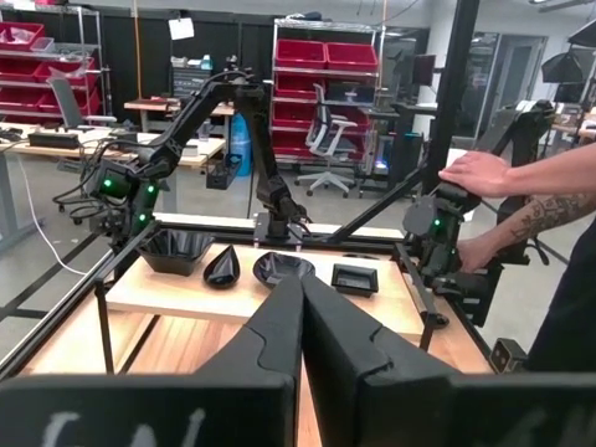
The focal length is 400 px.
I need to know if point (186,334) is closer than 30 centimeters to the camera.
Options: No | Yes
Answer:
No
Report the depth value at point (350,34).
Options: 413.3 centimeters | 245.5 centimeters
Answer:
413.3 centimeters
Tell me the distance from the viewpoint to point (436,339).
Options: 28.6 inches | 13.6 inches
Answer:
28.6 inches
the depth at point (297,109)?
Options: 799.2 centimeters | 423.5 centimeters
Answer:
423.5 centimeters
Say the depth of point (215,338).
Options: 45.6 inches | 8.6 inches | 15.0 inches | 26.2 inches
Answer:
26.2 inches
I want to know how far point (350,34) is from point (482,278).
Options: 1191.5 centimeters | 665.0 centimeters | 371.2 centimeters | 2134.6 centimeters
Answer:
371.2 centimeters
